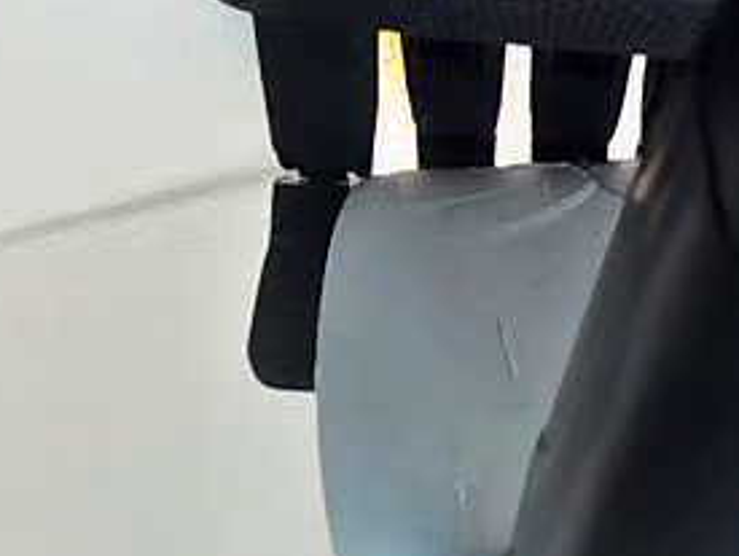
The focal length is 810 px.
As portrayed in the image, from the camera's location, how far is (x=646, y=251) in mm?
58

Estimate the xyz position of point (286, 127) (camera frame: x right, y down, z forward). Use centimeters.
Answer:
(-1.3, -2.4, 13.6)

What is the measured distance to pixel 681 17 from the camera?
6.5 cm

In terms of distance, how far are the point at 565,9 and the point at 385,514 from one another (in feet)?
0.21

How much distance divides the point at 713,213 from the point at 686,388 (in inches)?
0.50

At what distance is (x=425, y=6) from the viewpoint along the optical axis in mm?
82

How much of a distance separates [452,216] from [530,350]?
0.03 m

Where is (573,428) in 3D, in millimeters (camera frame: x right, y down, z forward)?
(17, 13, 67)

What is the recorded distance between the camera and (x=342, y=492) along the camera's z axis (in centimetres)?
10.7

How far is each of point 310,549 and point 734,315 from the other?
69.5cm

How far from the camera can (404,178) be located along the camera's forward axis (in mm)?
129

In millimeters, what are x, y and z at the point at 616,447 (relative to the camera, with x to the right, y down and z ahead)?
(19, 13, 61)

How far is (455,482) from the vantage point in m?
0.10

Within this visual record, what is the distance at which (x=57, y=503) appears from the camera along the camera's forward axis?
0.78 meters

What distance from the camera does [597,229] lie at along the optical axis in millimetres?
106

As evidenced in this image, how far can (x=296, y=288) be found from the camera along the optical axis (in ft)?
0.46

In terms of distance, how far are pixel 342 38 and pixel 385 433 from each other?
54 mm
